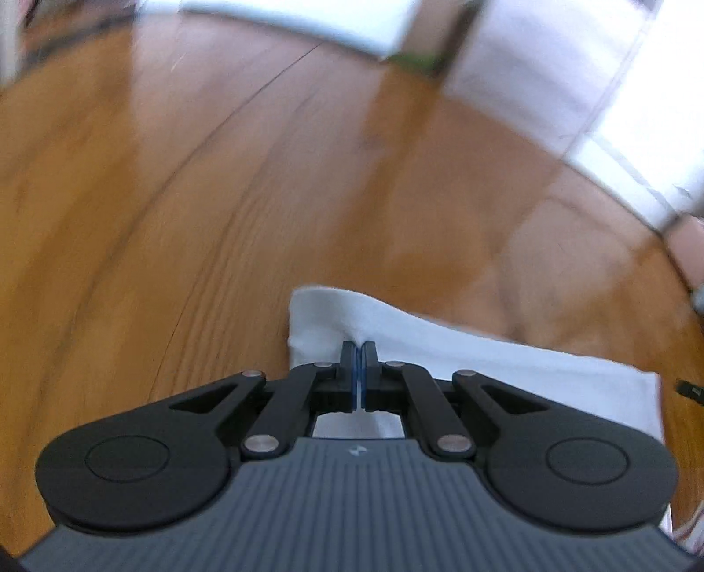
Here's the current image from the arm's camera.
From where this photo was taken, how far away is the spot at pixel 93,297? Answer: 5.7 in
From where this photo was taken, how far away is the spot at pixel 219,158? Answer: 10.0 in
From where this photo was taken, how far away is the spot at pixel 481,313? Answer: 9.7 in
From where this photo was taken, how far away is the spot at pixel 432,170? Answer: 14.6 in
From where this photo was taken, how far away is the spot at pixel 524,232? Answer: 14.3 in
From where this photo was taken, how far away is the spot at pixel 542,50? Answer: 23.7 in
